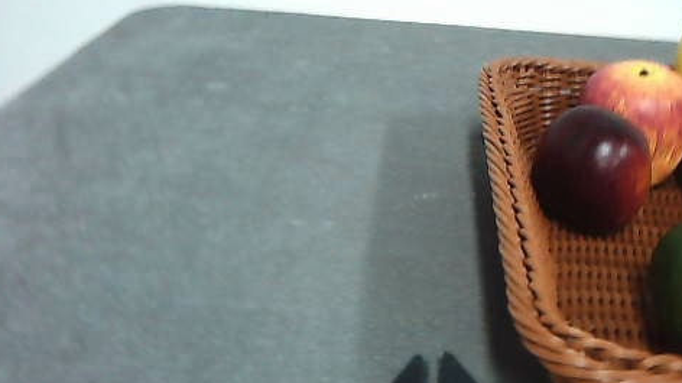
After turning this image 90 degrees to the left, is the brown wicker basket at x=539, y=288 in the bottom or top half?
top

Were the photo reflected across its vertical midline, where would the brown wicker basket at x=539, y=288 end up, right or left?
left

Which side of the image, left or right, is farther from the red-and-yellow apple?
left

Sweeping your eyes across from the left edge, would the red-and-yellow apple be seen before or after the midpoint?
after

